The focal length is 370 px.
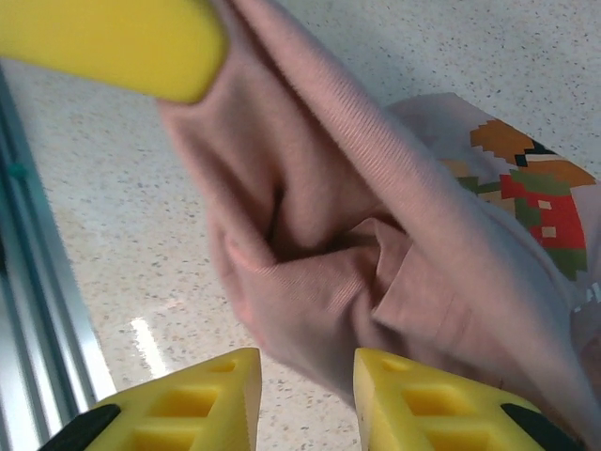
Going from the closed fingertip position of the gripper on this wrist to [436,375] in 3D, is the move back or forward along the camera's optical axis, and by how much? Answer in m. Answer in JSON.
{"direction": "back", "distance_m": 0.019}

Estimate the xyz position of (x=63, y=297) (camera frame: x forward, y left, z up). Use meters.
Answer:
(0.318, 0.209, -0.059)

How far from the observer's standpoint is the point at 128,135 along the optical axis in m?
0.383

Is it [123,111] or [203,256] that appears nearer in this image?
[203,256]

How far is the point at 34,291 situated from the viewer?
0.325 meters

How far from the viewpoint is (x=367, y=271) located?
4.61 inches

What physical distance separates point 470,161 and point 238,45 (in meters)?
0.237

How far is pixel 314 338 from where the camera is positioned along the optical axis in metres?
0.116

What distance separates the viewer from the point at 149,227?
1.103 ft

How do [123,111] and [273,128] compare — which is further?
[123,111]

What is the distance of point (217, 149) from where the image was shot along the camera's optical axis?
0.266 feet

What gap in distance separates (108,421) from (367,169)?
67mm

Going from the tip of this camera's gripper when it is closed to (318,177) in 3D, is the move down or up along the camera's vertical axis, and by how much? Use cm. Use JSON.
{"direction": "up", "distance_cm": 4.8}

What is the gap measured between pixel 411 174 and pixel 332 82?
0.025 meters

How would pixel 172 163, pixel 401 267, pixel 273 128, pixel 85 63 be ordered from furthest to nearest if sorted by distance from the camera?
1. pixel 172 163
2. pixel 401 267
3. pixel 273 128
4. pixel 85 63

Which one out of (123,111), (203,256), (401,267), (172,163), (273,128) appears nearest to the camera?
(273,128)

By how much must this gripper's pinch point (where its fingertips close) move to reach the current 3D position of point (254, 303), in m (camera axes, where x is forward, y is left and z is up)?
(0.022, 0.016, 0.012)

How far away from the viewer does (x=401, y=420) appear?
59 mm

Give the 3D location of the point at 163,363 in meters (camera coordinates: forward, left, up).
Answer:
(0.286, 0.108, -0.105)

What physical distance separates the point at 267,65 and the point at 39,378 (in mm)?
334

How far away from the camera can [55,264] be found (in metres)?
0.333

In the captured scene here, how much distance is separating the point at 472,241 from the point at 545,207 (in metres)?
0.185

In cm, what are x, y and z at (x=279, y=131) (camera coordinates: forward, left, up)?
(8.3, 0.5, 2.2)

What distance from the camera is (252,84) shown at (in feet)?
0.239

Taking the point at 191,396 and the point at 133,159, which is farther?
the point at 133,159

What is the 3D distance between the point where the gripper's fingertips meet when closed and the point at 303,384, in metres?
0.192

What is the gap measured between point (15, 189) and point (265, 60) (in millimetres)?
417
